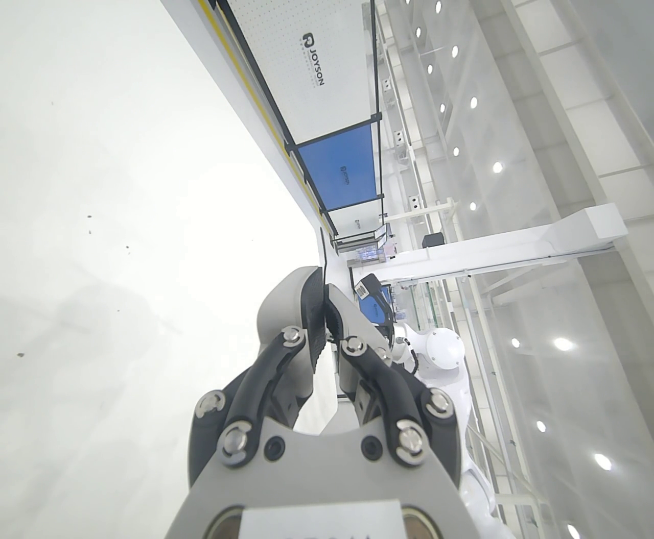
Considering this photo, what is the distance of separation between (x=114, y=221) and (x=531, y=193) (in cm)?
456.5

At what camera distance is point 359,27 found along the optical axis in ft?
5.06

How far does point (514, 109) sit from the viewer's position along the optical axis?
3195mm

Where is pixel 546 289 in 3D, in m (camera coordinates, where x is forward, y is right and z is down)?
(3.387, 3.342, 0.042)

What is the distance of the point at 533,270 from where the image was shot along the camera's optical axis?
11.733ft

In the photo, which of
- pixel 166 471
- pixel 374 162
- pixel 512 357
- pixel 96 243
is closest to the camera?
pixel 96 243

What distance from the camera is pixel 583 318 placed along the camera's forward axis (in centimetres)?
286.7

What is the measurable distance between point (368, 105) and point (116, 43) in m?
2.37

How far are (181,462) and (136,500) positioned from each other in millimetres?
43

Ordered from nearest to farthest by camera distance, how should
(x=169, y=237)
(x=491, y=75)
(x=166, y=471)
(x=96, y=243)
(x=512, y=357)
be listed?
(x=96, y=243), (x=166, y=471), (x=169, y=237), (x=491, y=75), (x=512, y=357)

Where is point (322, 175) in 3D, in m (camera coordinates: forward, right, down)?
(2.754, -0.009, -1.318)

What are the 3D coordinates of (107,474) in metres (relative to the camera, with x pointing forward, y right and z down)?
(0.144, -0.142, 0.124)

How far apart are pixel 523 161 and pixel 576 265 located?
63.17 inches

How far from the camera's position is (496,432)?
4482mm

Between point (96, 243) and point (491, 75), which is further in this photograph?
point (491, 75)

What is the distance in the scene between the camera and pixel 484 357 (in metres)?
4.61

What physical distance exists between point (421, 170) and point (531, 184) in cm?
239.8

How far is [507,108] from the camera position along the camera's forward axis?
10.773ft

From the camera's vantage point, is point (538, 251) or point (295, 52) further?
point (538, 251)

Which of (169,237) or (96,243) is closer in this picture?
(96,243)

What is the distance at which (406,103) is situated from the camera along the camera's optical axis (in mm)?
5043

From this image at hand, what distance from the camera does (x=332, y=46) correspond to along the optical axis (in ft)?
5.36

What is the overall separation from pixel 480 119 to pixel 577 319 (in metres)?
3.42
